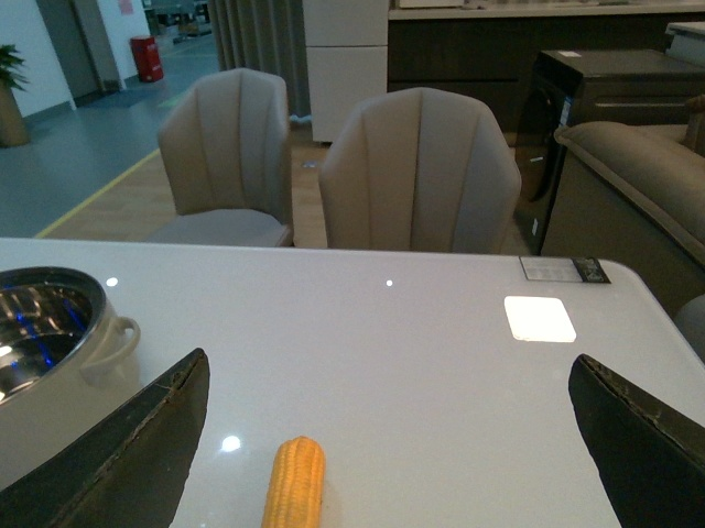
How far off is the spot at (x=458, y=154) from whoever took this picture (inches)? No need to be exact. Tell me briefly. About 39 inches from the camera.
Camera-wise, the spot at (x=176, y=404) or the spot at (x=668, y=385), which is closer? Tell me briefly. The spot at (x=176, y=404), by the look of it.
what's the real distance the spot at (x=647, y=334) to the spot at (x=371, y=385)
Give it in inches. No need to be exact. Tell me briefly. Just about 16 inches.
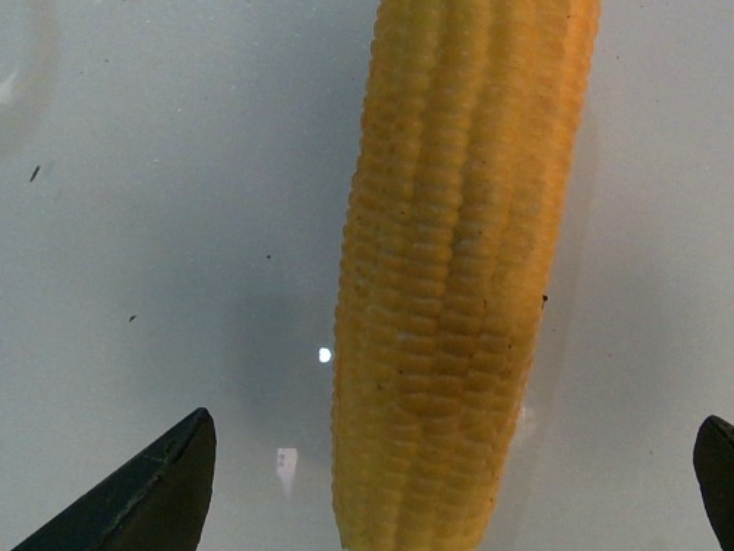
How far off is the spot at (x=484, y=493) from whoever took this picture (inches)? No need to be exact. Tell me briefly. About 5 inches from the camera.
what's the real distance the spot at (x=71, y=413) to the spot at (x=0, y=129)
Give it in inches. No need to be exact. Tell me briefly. Just about 3 inches.
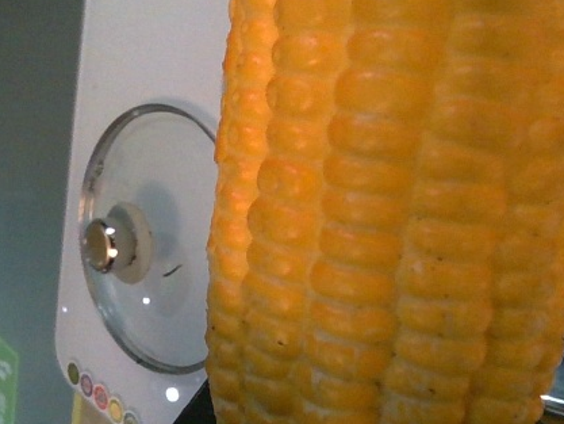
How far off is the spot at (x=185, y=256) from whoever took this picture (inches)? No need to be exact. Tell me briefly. About 18 inches from the camera.
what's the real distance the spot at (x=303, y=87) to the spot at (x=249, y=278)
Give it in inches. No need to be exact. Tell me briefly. Just about 1 inch.
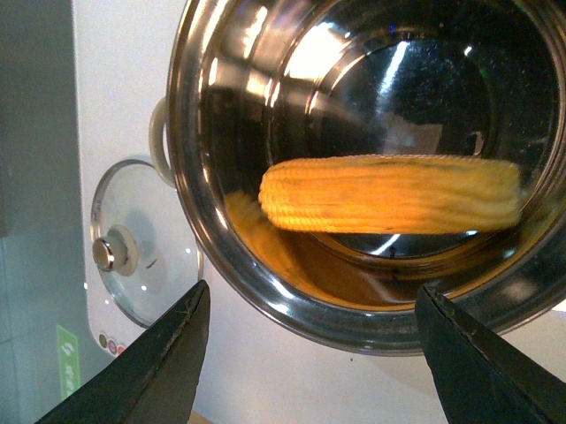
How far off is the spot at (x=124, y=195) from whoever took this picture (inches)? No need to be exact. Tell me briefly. About 19 inches from the camera.
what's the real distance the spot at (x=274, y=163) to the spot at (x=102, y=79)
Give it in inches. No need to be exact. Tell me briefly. Just about 13 inches.
